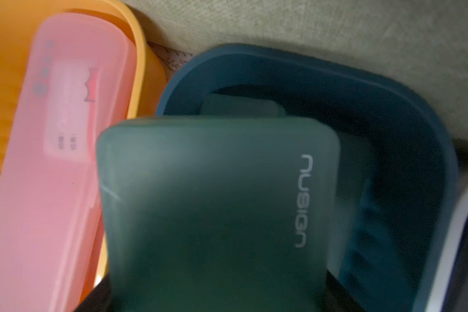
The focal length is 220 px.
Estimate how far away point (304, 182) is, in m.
0.07
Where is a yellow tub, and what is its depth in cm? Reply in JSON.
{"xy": [1, 25], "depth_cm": 18.9}
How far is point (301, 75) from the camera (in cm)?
12.1
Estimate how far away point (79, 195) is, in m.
0.16
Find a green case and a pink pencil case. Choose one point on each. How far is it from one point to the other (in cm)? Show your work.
Green case: pixel (217, 190), depth ≈ 7.4 cm
Pink pencil case: pixel (39, 258), depth ≈ 16.2 cm
Gap in the image plane ≈ 14.6 cm
Depth gap = 16.2 − 7.4 = 8.8 cm
Straight-line distance = √(gap in the image plane² + depth gap²) = √(14.6² + 8.8²) = 17.0 cm
